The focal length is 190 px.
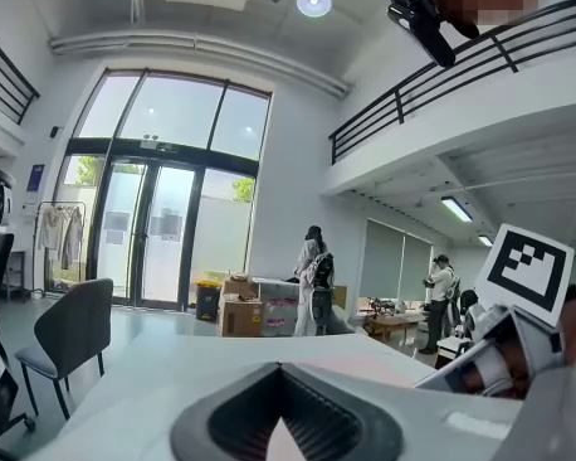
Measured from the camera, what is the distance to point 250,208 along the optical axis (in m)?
3.14

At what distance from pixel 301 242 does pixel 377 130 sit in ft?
6.82

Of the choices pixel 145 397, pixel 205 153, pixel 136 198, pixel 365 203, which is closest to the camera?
pixel 145 397

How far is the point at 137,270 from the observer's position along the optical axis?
233.0cm

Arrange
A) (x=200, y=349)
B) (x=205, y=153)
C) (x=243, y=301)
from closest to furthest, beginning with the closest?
(x=200, y=349) < (x=243, y=301) < (x=205, y=153)

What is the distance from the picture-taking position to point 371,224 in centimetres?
395.1

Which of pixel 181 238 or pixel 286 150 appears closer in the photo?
pixel 181 238

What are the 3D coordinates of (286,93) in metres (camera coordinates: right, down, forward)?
(-0.011, -2.691, 3.501)

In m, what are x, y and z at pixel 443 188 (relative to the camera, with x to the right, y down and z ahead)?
(2.448, -0.768, 2.642)

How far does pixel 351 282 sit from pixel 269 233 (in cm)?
185.6

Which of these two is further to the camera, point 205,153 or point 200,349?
point 205,153

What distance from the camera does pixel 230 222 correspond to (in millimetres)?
3010

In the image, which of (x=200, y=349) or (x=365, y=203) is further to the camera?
(x=365, y=203)

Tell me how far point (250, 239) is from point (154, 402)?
9.056 ft

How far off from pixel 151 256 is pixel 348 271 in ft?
11.18

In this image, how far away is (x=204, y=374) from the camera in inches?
9.84

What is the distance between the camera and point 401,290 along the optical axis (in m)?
4.28

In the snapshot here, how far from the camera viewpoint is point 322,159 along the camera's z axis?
11.683 ft

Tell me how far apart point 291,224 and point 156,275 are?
2259 millimetres

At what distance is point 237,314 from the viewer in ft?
6.38

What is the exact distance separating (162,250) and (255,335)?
1.89m

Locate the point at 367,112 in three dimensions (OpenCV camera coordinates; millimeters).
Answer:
(1309, -1988, 2945)

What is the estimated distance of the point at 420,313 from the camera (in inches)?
173.39
